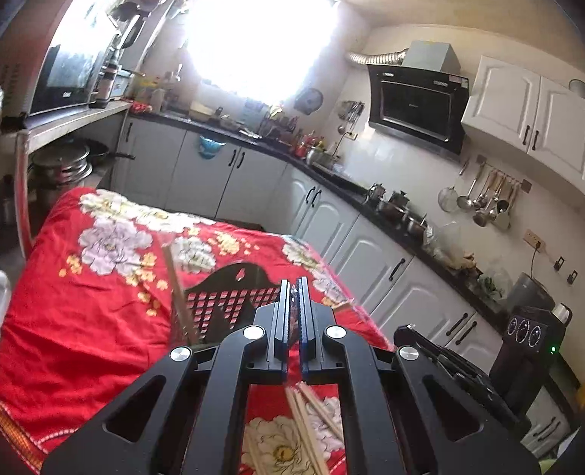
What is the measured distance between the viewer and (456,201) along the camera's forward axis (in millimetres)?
1215

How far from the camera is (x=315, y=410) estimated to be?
0.29 meters

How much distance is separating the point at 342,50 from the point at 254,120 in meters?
1.29

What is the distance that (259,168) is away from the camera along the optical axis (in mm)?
1678

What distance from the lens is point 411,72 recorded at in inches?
44.83

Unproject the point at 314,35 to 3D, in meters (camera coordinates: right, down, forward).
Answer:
(0.229, -2.034, 1.691)

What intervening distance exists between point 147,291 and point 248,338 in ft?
1.15

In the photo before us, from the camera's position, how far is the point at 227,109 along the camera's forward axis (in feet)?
5.80

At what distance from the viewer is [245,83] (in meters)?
1.76

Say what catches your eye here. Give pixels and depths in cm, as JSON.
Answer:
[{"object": "range hood", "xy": [419, 104], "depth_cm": 125.6}, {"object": "chopstick", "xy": [178, 290], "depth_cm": 23.4}, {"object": "wall", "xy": [443, 170], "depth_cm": 131.0}]

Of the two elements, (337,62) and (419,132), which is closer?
(419,132)

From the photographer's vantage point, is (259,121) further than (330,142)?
No

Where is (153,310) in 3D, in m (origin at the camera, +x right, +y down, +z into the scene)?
(-0.225, 0.119, 0.317)

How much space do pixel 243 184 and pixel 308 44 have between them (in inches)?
64.12

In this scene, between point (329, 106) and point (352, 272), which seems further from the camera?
point (329, 106)

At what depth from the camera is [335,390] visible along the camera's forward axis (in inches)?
13.15

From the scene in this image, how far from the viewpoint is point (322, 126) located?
2.28 m

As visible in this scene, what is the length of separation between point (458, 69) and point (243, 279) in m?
1.99
